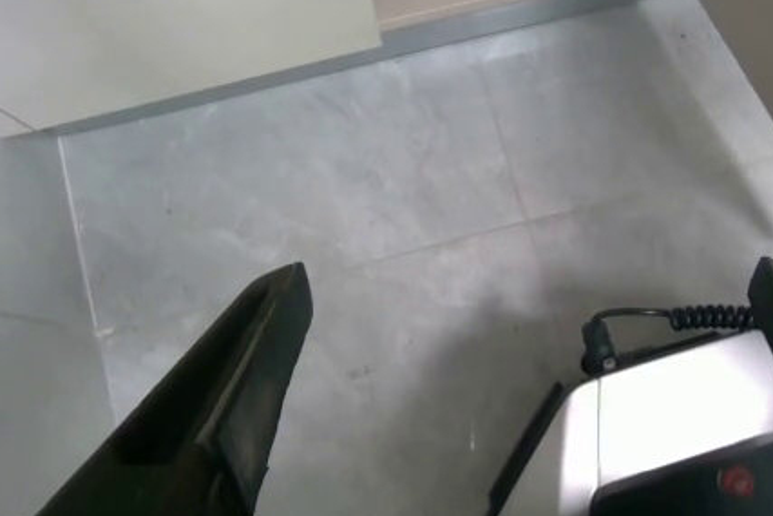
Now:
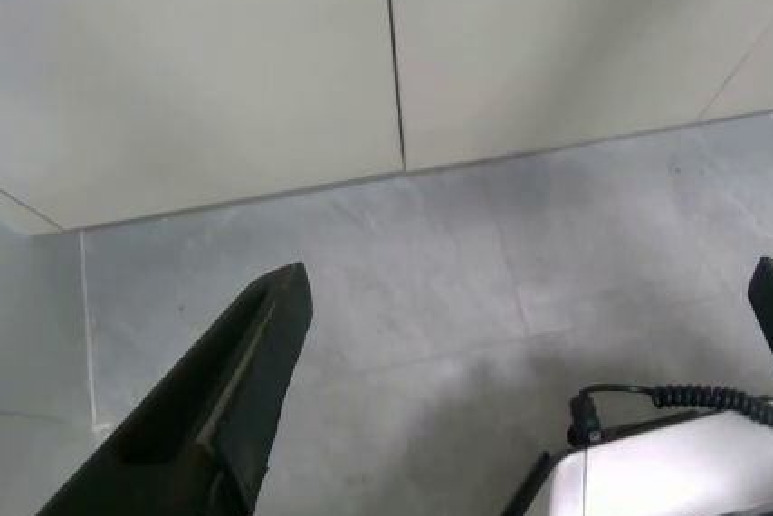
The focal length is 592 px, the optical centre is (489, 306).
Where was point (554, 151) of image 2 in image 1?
[549, 22]
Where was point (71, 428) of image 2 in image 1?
[73, 333]
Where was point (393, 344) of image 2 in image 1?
[388, 236]
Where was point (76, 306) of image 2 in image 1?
[63, 213]
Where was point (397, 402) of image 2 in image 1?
[396, 294]
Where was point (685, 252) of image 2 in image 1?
[692, 125]
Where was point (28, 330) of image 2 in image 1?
[12, 234]
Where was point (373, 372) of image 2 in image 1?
[370, 265]
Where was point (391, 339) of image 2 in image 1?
[386, 231]
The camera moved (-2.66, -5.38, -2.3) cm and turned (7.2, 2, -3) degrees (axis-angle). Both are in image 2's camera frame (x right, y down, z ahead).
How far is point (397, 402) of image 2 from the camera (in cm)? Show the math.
In image 1: (396, 294)
Lens distortion: small
Corrected for the turn = (396, 294) rotated by (-7.2, -2, 3) degrees = (373, 363)
Parallax in y = 363 - 402 = -39 px
Pixels from centre = 363 - 306 = 57 px
Depth = (focal length * move down - pixels from centre * move ahead) / parallax = (592 * (-5.38) - 57 * (-2.3)) / (-39) = (-3184.96 - (-131.1)) / (-39) = -3053.86 / (-39) = 78.3 cm
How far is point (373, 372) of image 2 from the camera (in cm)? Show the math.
In image 1: (370, 265)
Lens distortion: small
Corrected for the turn = (370, 265) rotated by (-7.2, -2, 3) degrees = (349, 333)
Parallax in y = 333 - 372 = -39 px
Pixels from centre = 333 - 306 = 27 px
Depth = (focal length * move down - pixels from centre * move ahead) / parallax = (592 * (-5.38) - 27 * (-2.3)) / (-39) = (-3184.96 - (-62.1)) / (-39) = -3122.86 / (-39) = 80.1 cm
